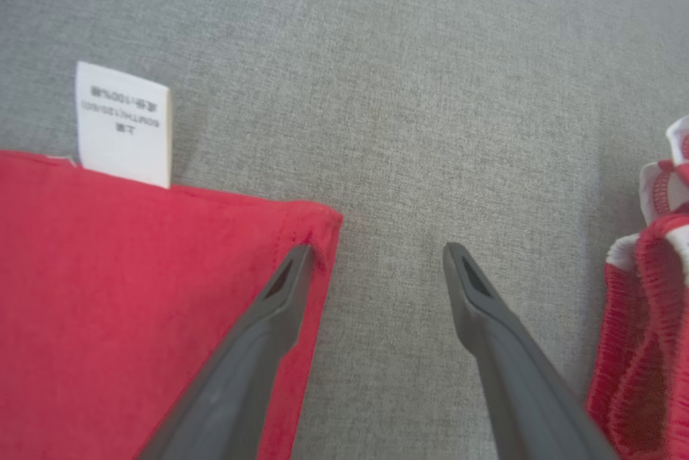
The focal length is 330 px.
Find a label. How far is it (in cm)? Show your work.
Position in the image: (123, 121)
Edge pixels: (76, 124), (171, 124)
Apparent size = 171 − 76 = 95 px
Physical size ≈ 2.8 cm
Distance = focal length × physical size / apparent size = 330 × 2.8 / 95 = 9.7 cm
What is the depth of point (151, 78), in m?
0.119
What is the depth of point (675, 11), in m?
0.205
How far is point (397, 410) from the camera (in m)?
0.117
